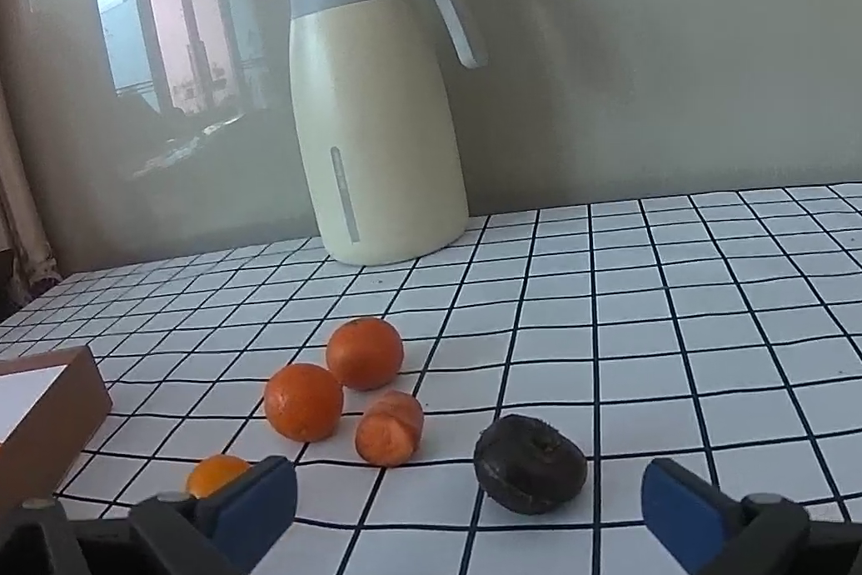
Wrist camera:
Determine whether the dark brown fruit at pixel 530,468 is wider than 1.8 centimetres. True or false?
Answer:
True
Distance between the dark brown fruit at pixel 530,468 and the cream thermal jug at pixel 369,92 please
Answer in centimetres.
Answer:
34.6 centimetres
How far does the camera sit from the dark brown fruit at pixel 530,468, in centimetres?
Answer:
22.2 centimetres
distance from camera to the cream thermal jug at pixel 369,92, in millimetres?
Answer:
459 millimetres
